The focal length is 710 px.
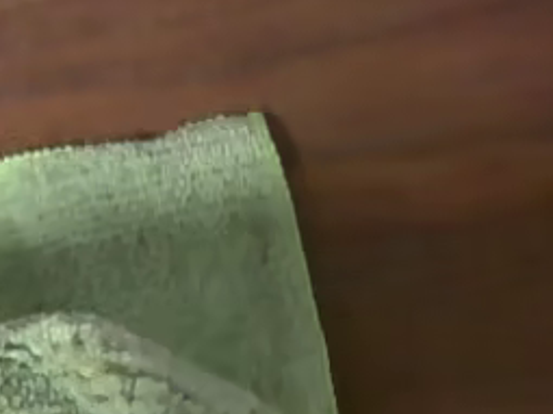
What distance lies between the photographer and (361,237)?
0.165 metres

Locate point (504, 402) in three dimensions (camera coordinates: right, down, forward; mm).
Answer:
(47, 41, 153)

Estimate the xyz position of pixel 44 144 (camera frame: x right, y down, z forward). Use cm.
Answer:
(-6.1, -1.7, 18.0)

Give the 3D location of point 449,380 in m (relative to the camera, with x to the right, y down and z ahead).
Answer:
(0.037, 0.038, 0.155)

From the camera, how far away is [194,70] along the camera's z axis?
180mm

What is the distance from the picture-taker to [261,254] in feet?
0.545

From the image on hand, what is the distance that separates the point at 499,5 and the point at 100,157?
3.95 inches

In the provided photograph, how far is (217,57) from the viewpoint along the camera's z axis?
0.180 metres

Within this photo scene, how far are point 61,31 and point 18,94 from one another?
0.067 ft

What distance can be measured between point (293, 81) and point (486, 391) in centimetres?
8.3

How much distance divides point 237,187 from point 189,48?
0.039 meters

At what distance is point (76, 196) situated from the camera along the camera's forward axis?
17.5 centimetres

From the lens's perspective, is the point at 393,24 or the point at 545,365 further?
the point at 393,24

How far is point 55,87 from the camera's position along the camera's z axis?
0.184 metres

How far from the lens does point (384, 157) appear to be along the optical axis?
0.169 metres

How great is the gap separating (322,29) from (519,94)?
48mm

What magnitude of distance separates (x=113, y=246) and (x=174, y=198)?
19 mm

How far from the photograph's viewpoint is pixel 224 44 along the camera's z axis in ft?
0.594

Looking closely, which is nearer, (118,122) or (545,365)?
(545,365)

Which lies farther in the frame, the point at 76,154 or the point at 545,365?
the point at 76,154

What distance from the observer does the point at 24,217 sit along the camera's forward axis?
0.175 m
